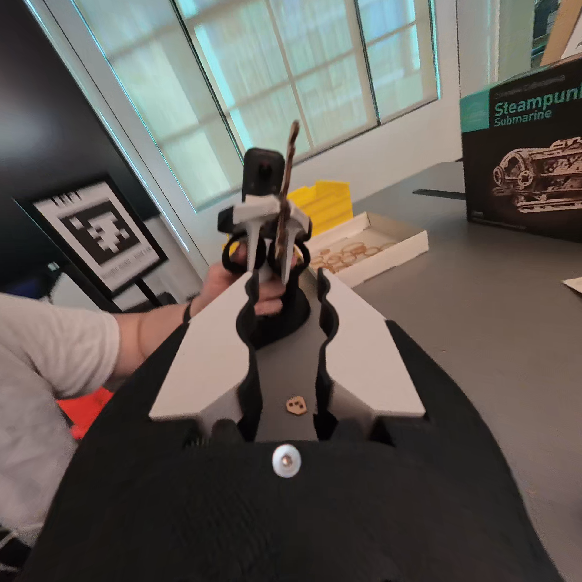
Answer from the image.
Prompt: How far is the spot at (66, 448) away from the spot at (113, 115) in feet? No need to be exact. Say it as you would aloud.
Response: Ten feet.

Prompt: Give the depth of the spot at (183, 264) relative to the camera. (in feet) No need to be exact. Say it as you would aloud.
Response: Nine feet.

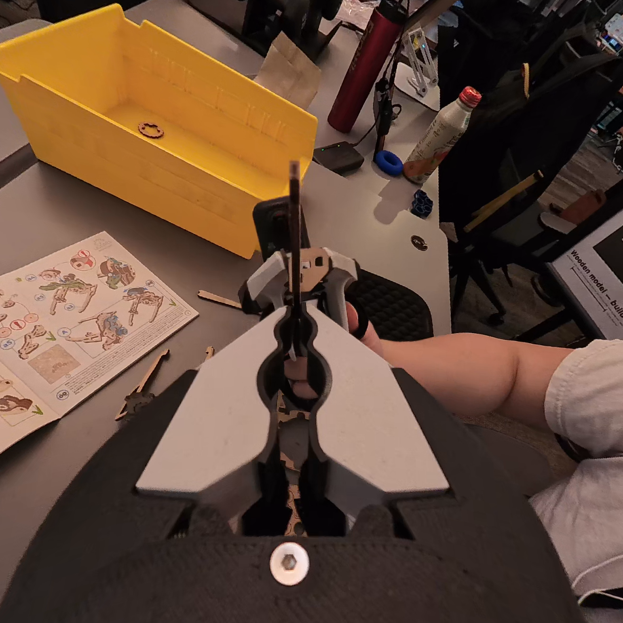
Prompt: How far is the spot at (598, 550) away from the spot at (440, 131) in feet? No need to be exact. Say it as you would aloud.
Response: Two feet.

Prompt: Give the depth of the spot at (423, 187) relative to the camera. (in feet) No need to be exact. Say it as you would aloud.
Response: Three feet.

